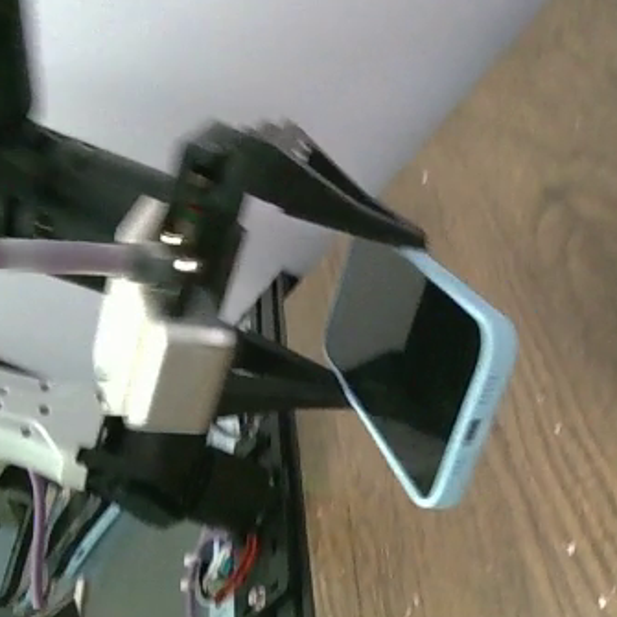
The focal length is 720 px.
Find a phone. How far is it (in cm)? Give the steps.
Location: (422, 354)
Edge pixels: (380, 449), (446, 269)
Size in pixels = √((446 − 380)² + (449 − 269)²) = 192 px
Physical size ≈ 7.8 cm
Distance = focal length × physical size / size in pixels = 720 × 7.8 / 192 = 29.2 cm
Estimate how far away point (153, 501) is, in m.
0.501
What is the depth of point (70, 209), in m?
0.272
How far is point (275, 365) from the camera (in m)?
0.340
